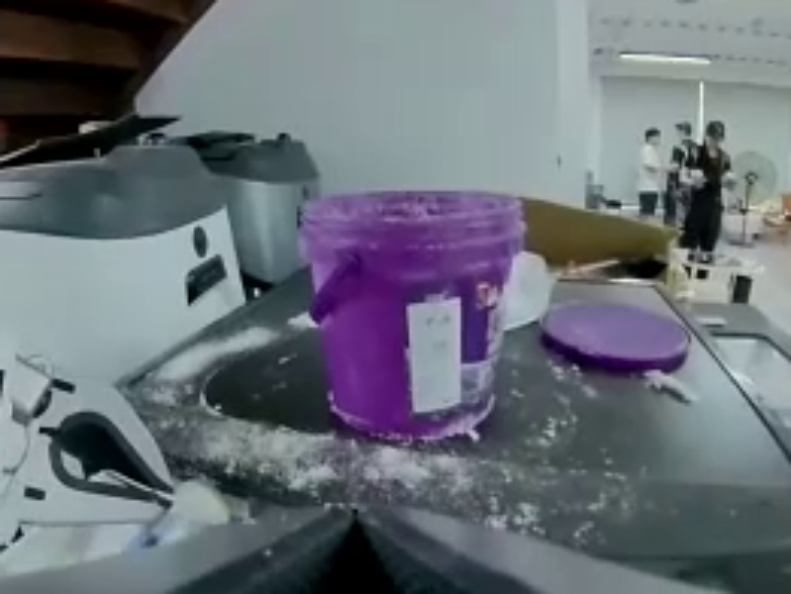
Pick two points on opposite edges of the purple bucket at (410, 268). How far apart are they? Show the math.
Actual size ~ 13.2 cm
Edges: (313, 315), (501, 315)
Size in pixels = 501 - 313 = 188 px
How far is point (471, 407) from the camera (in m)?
0.33
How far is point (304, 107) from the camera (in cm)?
165.4
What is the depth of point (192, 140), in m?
1.19
